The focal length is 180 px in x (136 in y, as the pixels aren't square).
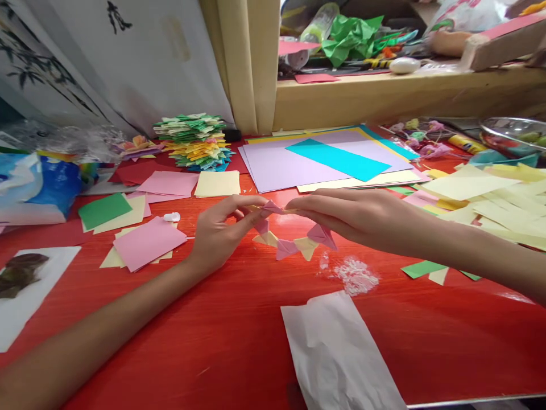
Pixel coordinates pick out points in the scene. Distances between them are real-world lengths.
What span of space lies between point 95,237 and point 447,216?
0.524 m

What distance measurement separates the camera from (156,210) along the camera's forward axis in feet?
0.955

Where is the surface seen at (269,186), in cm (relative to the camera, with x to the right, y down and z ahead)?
(-0.7, -4.5, 33.1)

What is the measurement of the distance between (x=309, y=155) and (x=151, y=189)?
329mm

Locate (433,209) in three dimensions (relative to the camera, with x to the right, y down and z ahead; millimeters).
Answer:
(241, 9, 285)

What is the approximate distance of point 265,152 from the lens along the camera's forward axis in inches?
16.11

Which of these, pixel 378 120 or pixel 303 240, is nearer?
pixel 303 240

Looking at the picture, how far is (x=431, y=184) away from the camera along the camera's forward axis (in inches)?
12.50

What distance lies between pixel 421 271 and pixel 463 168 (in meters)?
0.255

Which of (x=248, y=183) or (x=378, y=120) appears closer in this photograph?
(x=248, y=183)

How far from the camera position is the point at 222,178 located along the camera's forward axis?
342 millimetres

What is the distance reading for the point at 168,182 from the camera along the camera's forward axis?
0.331 metres

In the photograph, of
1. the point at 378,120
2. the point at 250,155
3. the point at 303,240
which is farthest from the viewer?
the point at 378,120

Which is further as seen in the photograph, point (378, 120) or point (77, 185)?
point (378, 120)

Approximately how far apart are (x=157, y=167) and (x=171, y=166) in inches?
1.14

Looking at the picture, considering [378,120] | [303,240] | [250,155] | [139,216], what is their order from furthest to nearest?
[378,120] → [250,155] → [139,216] → [303,240]

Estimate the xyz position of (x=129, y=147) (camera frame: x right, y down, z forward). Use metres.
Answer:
(-0.316, -0.168, 0.382)

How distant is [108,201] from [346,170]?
0.443m

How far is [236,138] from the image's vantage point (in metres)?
0.460

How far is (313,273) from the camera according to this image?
0.213 meters

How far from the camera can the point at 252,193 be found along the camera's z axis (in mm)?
322

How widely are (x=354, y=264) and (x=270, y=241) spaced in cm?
10.9

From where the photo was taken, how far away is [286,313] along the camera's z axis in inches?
6.99
